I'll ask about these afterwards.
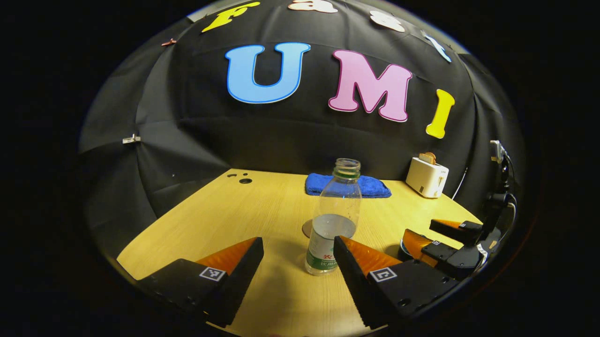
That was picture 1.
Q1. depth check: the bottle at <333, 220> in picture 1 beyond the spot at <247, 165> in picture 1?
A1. nope

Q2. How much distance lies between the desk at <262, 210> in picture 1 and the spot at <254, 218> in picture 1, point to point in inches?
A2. 1.7 inches

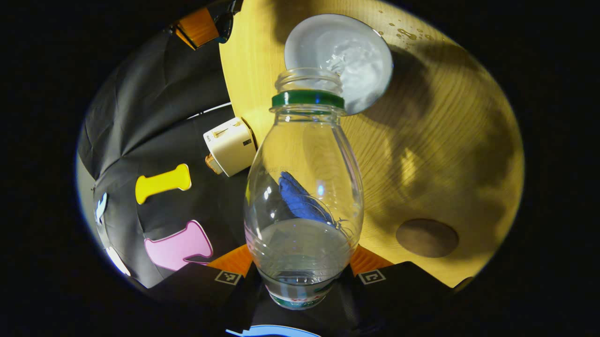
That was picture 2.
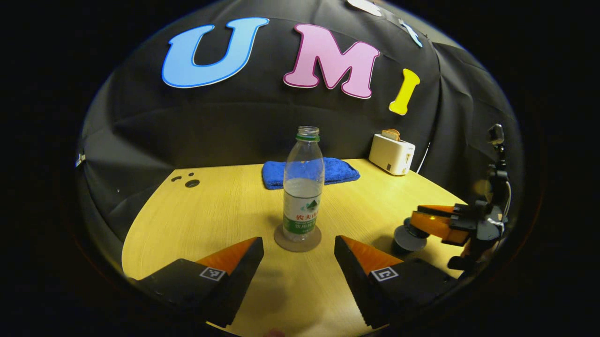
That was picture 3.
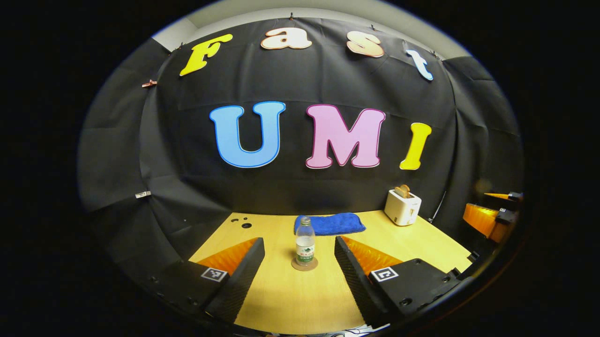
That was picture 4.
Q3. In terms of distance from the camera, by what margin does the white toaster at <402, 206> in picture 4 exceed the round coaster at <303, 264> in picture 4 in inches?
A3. 6.7 inches

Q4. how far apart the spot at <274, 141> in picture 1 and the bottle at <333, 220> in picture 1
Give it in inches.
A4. 19.5 inches

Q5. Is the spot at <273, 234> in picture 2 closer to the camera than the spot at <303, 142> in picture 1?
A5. yep

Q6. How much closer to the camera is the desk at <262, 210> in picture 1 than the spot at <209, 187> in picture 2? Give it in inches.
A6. 3.9 inches

